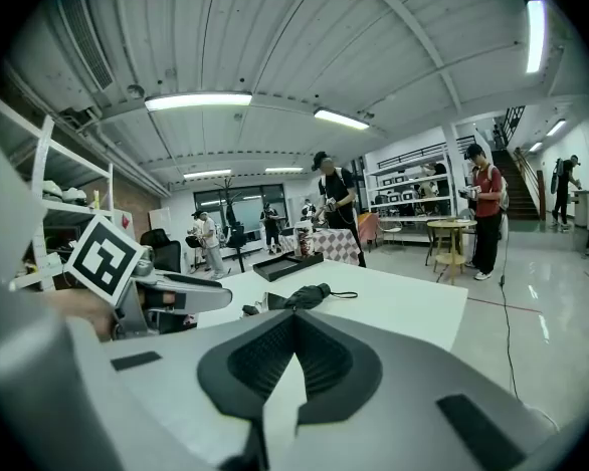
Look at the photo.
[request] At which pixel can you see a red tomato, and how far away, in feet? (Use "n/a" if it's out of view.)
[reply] n/a
